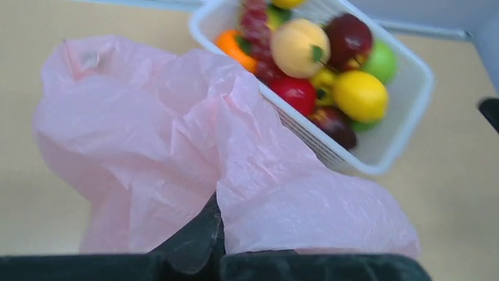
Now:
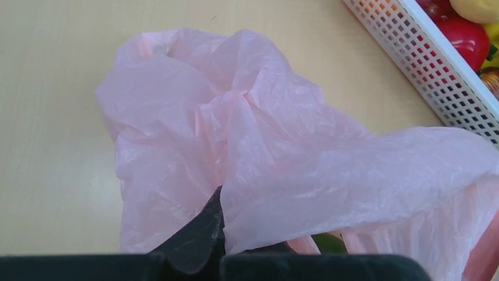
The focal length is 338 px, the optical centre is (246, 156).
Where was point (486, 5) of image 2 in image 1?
[295, 68]
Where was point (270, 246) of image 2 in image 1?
on the gripper
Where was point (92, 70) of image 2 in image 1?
[11, 162]
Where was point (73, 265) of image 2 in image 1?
on the gripper
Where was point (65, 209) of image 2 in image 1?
out of view
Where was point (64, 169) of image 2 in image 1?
out of view
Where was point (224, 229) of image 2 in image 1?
on the gripper
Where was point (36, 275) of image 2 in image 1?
on the gripper
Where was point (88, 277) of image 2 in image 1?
on the gripper
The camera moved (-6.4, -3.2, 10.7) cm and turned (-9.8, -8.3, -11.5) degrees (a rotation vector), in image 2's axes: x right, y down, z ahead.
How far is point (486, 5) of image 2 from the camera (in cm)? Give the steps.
In image 1: (295, 68)
Lens distortion: small
Corrected for the turn = (295, 68) rotated by (9.8, 8.3, 11.5) degrees = (376, 17)
Disparity in x = 376 - 486 = -110 px
Pixels from centre = 376 - 246 = 130 px
Depth = (focal length * move right - pixels from centre * move ahead) / disparity = (338 * (-6.4) - 130 * 10.7) / (-110) = (-2163.2 - 1391) / (-110) = -3554.2 / (-110) = 32.3 cm
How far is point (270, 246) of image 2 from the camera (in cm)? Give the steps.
In image 1: it moves with the camera, so can't triangulate
Depth: about 8.1 cm
